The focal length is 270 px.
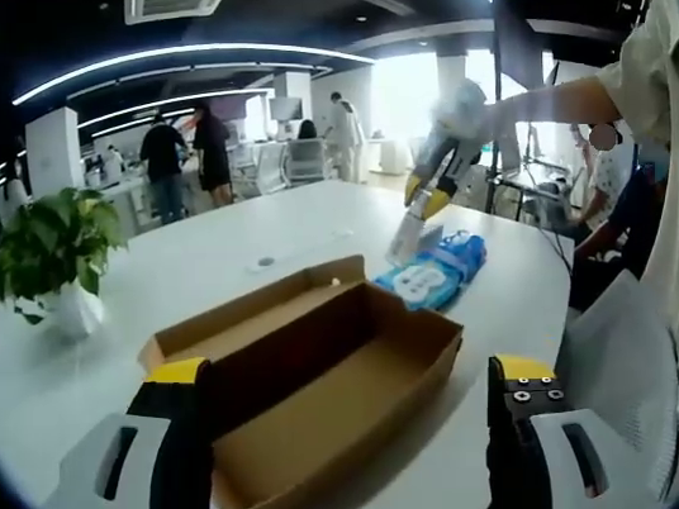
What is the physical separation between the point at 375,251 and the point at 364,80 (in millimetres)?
5662

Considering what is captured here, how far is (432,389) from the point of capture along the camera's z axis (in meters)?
0.256

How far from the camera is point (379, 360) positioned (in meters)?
0.343

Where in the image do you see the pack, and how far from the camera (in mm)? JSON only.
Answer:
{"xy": [433, 274], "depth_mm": 463}

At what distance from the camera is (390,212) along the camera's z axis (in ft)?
2.886

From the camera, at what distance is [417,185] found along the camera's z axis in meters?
0.372

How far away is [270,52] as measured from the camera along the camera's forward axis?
12.930 feet

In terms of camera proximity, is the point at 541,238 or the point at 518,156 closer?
the point at 541,238

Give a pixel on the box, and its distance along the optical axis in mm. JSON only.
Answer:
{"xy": [328, 385], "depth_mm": 309}

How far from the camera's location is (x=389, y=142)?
14.656 ft

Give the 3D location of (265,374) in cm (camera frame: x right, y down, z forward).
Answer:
(-8.7, 14.0, 28.2)

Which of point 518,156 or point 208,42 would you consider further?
point 208,42

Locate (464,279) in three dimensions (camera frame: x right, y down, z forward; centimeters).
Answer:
(23.8, 4.9, 47.1)

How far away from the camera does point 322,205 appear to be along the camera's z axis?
3.229ft

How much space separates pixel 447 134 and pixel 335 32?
491.1 centimetres

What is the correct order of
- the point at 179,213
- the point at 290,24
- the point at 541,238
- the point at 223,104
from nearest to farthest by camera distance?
the point at 541,238
the point at 179,213
the point at 223,104
the point at 290,24

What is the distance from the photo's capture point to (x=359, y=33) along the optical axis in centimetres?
358.5

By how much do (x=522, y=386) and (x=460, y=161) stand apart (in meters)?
0.324

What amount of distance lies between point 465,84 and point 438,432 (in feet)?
1.377
